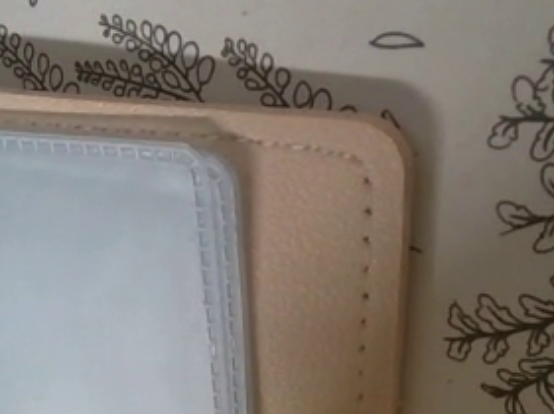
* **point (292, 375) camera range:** 8.3 cm
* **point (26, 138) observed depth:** 8.7 cm
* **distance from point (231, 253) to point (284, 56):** 2.0 cm
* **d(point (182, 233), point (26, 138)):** 2.1 cm
